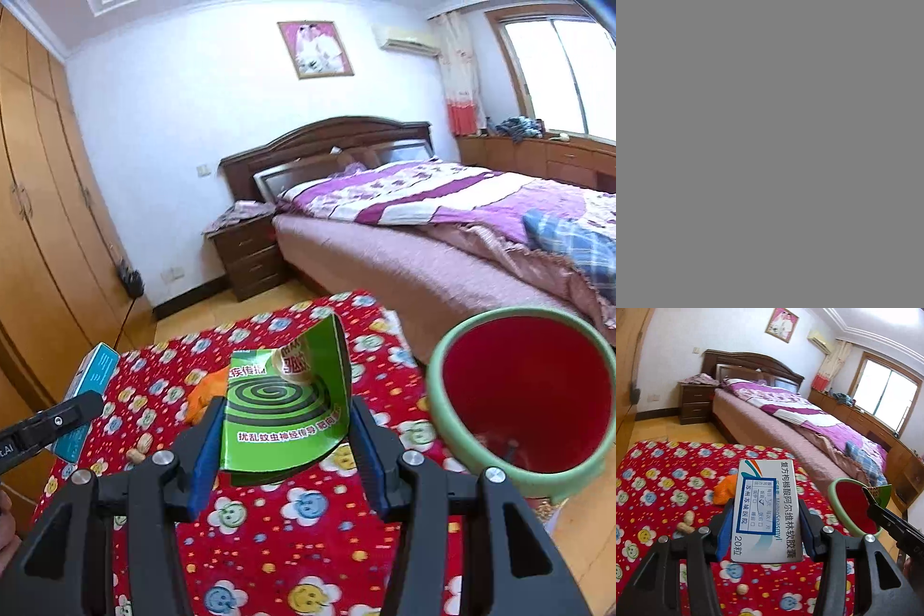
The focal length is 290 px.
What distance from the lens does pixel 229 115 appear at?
1799 mm

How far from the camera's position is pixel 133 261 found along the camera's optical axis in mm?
1889

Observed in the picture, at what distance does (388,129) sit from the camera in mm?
2270

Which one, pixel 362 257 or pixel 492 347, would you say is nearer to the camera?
pixel 492 347

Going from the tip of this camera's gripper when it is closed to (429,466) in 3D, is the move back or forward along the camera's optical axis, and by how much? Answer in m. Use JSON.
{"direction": "back", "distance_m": 0.057}

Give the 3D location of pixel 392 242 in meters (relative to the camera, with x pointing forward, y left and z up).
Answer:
(0.998, -0.306, 0.237)

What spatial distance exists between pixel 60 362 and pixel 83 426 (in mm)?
817

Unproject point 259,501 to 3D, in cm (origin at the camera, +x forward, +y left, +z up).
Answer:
(21.9, 4.2, -17.5)

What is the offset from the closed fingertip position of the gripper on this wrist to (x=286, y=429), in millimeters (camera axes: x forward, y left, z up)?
(-22, -1, 0)

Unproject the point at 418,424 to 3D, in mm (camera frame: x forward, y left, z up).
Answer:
(247, -107, -107)

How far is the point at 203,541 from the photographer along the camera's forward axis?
188mm

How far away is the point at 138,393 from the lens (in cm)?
41.3

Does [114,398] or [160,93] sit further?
[160,93]

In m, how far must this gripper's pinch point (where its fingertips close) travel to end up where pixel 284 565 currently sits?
0.158

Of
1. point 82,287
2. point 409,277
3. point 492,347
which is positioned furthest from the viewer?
point 82,287

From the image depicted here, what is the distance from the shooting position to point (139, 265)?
6.318 ft

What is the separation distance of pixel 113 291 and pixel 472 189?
2046 mm

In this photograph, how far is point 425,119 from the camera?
2411mm

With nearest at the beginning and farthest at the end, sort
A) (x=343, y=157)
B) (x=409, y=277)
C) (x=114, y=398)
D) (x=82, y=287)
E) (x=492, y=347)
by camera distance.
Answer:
(x=492, y=347) → (x=114, y=398) → (x=409, y=277) → (x=82, y=287) → (x=343, y=157)

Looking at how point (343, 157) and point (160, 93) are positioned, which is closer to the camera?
point (160, 93)

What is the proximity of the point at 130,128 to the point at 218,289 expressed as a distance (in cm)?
148.7

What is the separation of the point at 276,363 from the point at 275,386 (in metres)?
0.012

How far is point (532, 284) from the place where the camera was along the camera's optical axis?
529mm

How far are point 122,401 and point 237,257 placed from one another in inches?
61.57

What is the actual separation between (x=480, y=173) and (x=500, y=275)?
165.3 cm

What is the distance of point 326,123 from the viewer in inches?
81.05

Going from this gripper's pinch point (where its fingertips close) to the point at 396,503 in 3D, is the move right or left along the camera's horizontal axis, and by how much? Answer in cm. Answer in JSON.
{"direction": "right", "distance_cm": 3.3}
